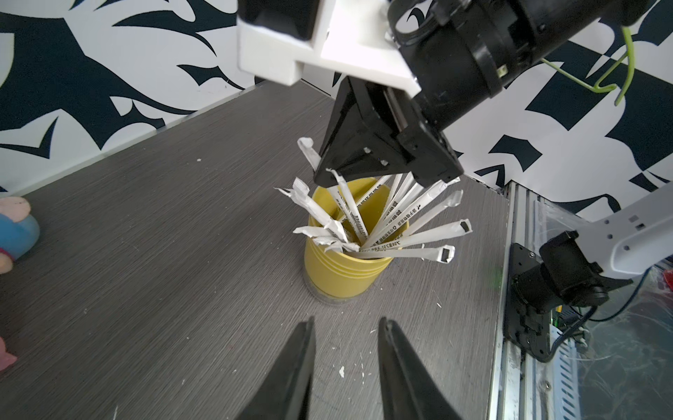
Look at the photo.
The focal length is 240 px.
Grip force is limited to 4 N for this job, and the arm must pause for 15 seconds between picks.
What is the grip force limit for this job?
The grip force limit is 4 N.
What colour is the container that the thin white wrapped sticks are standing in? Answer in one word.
Yellow
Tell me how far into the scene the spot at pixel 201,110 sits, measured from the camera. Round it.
I'd say 54cm.
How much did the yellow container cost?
Can't tell from the photo
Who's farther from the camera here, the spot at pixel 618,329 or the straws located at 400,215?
The spot at pixel 618,329 lies farther out.
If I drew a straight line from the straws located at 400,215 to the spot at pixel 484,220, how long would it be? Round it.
About 38cm, straight-line.
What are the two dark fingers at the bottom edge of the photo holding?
Nothing, they are empty
